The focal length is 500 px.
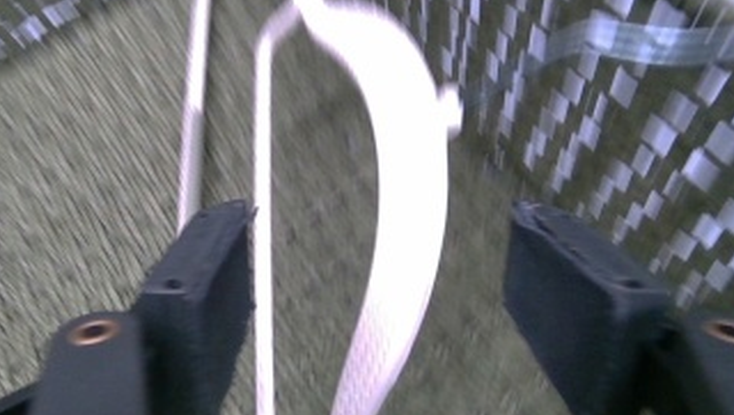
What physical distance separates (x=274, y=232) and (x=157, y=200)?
2.22 inches

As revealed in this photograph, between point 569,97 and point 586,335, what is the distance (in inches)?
3.75

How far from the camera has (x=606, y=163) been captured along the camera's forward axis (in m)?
0.159

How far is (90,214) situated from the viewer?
0.214 m

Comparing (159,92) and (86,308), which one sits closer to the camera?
(86,308)

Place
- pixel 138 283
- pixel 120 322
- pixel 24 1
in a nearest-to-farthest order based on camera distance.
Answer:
pixel 120 322 → pixel 138 283 → pixel 24 1

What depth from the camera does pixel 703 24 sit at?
0.106 m

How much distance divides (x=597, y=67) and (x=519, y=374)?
0.108 m

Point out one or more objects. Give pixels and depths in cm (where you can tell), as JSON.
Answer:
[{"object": "white hanger", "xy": [393, 221]}, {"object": "thin pale rod", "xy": [191, 106], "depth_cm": 23.5}]

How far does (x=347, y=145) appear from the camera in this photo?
0.733 ft

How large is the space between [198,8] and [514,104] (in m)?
0.182

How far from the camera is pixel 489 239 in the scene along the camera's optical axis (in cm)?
20.4

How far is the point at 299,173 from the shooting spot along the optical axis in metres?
0.219

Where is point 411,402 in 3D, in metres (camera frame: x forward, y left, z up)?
(0.180, -0.016, -0.070)

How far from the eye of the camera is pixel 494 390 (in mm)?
180

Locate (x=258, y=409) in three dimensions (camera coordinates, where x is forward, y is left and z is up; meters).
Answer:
(0.180, 0.040, -0.074)

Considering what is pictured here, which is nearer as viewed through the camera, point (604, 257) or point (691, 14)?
point (604, 257)

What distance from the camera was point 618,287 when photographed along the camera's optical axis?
71 mm
